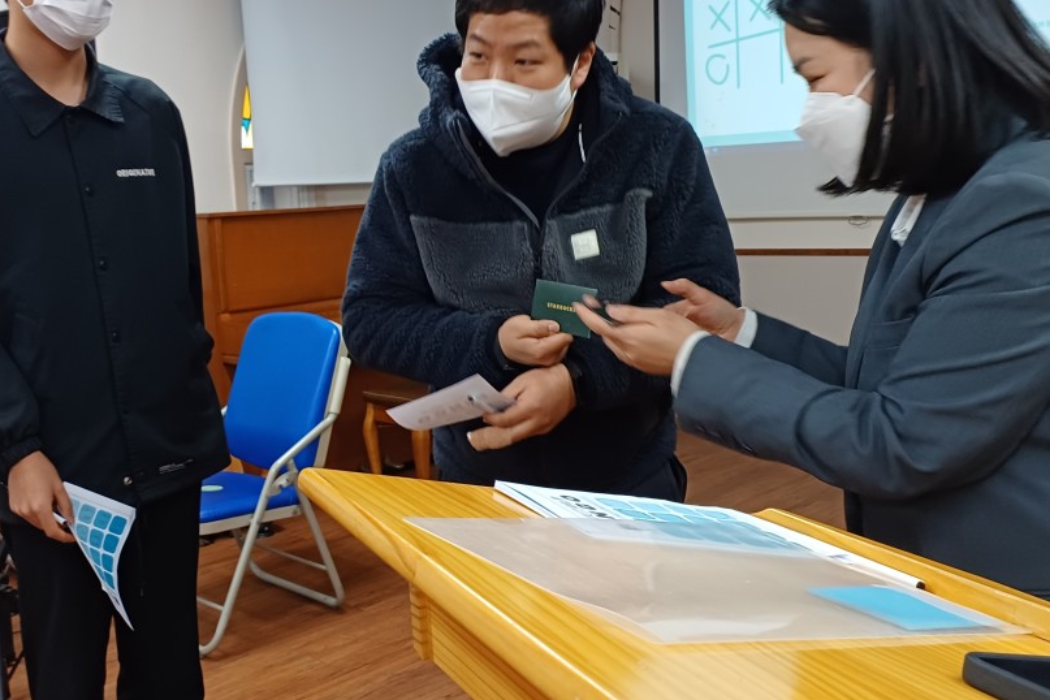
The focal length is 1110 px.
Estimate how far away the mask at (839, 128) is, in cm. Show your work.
Endpoints: (872, 70), (849, 186)
Actual span ~ 11.6 cm
Span in the image = sqrt((872 - 849)**2 + (186 - 70)**2) = 118 px
Depth = focal length * actual span / span in the image = 1110 * 11.6 / 118 = 109.1 cm
